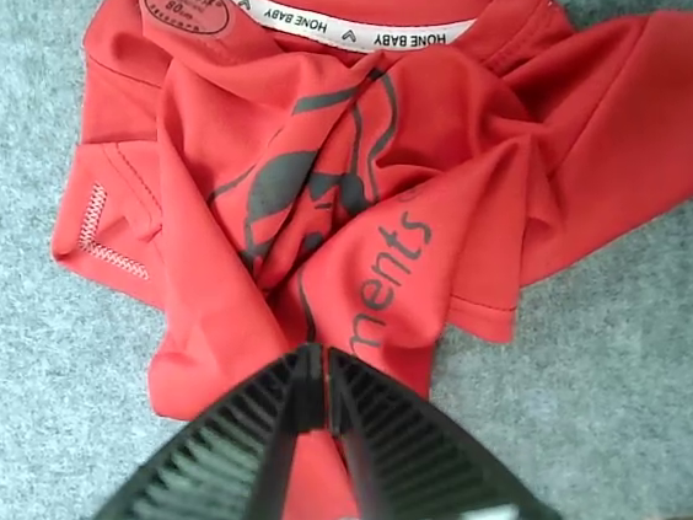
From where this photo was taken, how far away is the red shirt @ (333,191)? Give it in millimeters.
206

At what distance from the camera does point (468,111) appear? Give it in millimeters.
188

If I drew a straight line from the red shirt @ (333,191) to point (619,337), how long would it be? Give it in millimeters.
125

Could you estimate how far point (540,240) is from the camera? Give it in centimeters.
17.8

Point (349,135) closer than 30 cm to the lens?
yes

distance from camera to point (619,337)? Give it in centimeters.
21.5

